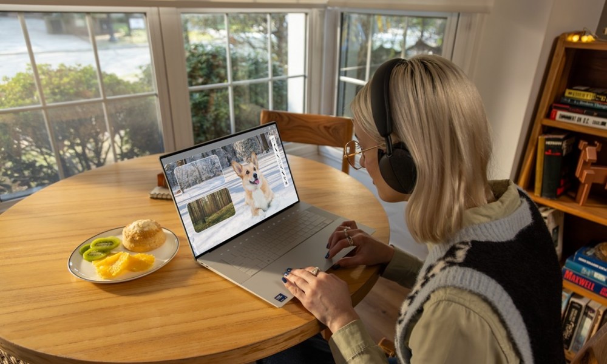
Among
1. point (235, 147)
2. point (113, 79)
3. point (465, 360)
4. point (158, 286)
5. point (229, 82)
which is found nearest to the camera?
point (465, 360)

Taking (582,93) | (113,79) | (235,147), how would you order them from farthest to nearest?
(113,79)
(582,93)
(235,147)

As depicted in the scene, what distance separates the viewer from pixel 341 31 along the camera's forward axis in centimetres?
236

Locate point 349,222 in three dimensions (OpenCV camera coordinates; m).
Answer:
(0.13, 0.11, 1.08)

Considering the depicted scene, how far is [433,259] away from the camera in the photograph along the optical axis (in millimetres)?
713

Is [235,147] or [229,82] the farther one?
[229,82]

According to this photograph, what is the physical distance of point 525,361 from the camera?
0.62 meters

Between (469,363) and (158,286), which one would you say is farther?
(158,286)

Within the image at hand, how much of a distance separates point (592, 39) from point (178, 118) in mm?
1804

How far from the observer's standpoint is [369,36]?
224cm

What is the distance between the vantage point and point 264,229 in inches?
42.5

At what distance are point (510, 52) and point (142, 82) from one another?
5.49 ft

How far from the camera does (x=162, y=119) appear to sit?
6.32 ft

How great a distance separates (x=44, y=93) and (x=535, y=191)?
7.07 ft

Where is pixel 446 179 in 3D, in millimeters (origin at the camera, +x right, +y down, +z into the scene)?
(257, -5, 704)

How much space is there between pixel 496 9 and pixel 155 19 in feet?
4.91

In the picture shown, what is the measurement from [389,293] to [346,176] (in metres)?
0.94

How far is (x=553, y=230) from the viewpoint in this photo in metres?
1.73

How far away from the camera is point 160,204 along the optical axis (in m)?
1.25

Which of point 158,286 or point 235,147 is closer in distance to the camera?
point 158,286

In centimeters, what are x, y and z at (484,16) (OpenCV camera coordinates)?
(81, -74, 174)

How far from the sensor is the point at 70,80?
1704 mm

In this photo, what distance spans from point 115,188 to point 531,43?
1.67 meters
